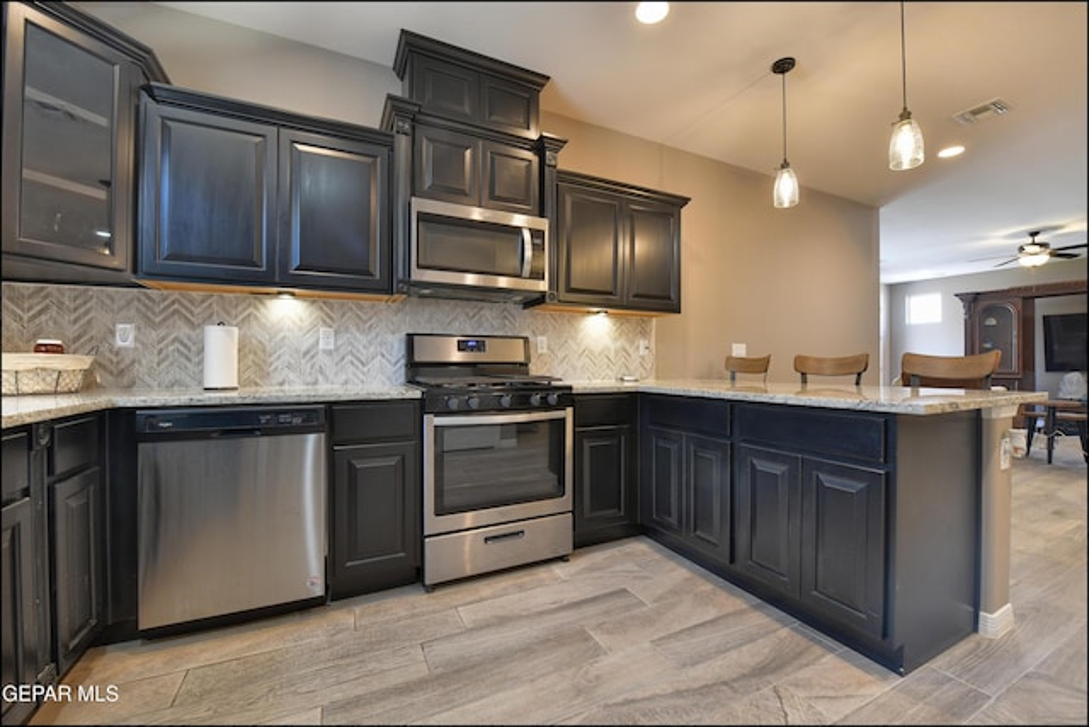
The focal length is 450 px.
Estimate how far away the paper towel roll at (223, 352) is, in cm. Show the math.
Endpoints: (220, 323), (220, 390)
Actual span ≈ 29.2 cm
Span in pixels = 390 − 323 = 67 px
Depth = focal length × actual span / span in pixels = 450 × 29.2 / 67 = 196.1 cm
